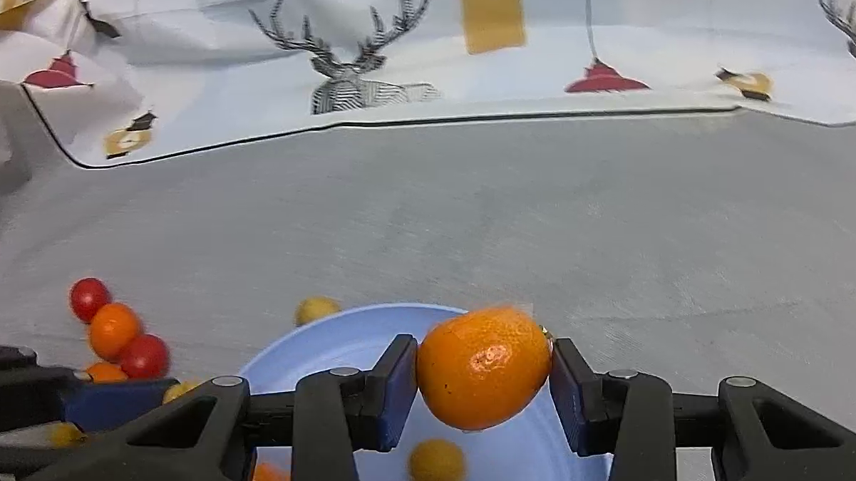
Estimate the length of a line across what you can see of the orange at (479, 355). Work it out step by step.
Real size ≈ 3.0 cm
Edge pixels: (463, 314), (505, 420)
Size in pixels = √((505 − 463)² + (420 − 314)²) = 114 px
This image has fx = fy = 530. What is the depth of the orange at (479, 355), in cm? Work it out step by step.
Depth = focal length × real size ÷ size in pixels = 530 × 3.0 ÷ 114 = 13.9 cm
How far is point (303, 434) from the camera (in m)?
0.073
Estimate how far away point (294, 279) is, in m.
0.335
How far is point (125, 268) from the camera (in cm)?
33.8
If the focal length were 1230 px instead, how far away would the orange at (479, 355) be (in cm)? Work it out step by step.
Depth = focal length × real size ÷ size in pixels = 1230 × 3.0 ÷ 114 = 32.4 cm
